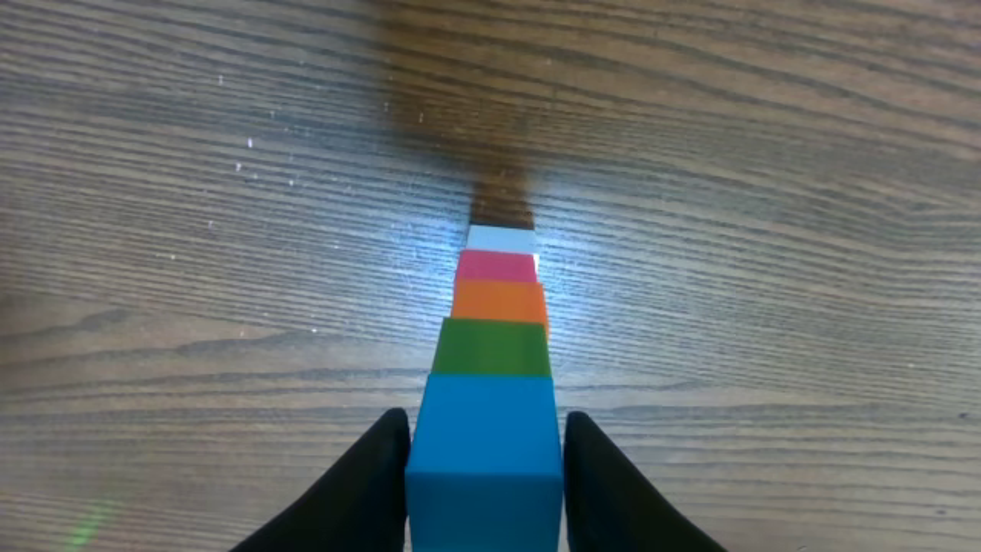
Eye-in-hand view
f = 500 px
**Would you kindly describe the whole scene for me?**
Several coloured blocks appear in a line, seen from above, over a brown surface with a wood grain. Two black gripper fingers are visible at the lower edge, and a bright reflection and a dark shadow fall on the surface.

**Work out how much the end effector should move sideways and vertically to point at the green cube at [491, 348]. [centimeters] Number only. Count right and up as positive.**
(0.0, 1.2)

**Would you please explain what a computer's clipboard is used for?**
The clipboard temporarily holds text or other data that you copy or cut so that you can paste it elsewhere.

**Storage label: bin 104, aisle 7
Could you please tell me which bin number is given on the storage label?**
The label gives bin 104.

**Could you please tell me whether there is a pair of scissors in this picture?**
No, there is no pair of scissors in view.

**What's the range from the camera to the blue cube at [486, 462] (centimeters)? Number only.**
7.7

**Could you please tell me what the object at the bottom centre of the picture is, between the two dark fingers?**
It is a blue block.

